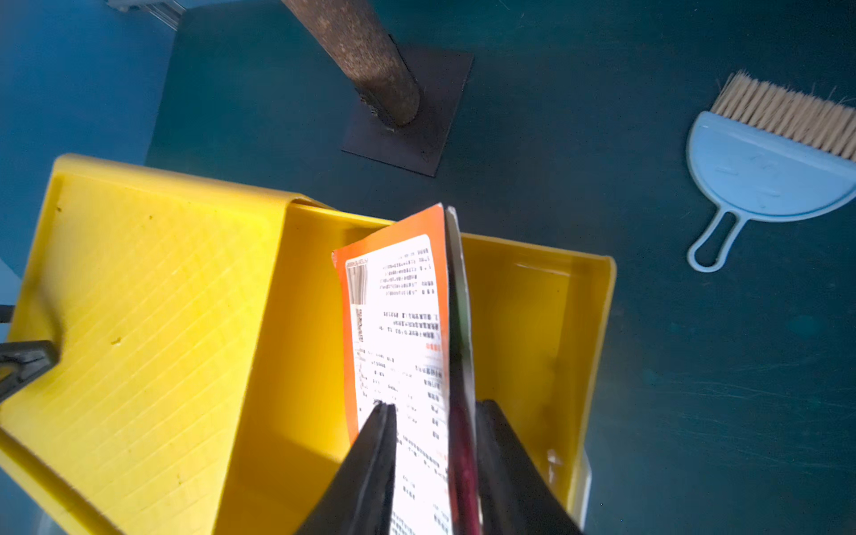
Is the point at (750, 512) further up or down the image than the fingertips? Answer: Down
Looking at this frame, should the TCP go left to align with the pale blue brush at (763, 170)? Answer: No
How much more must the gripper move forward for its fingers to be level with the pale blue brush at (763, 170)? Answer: Approximately 19.7 cm
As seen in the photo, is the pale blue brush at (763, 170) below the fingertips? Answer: No
